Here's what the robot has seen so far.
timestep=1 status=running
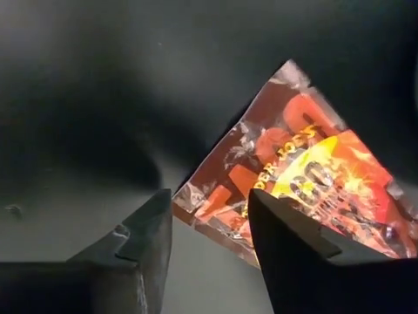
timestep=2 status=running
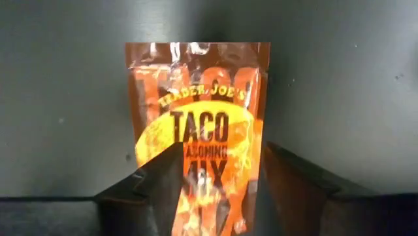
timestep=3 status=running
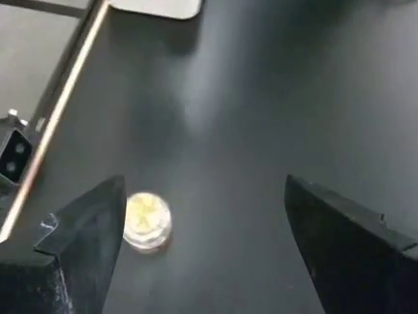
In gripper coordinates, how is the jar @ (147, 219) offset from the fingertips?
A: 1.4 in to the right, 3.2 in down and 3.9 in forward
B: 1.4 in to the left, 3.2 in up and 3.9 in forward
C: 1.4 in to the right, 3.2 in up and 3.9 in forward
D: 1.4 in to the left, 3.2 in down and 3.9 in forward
D
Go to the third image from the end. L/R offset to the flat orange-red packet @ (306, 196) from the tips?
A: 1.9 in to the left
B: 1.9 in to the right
B
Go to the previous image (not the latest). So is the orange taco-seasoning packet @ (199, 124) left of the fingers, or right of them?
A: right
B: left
B
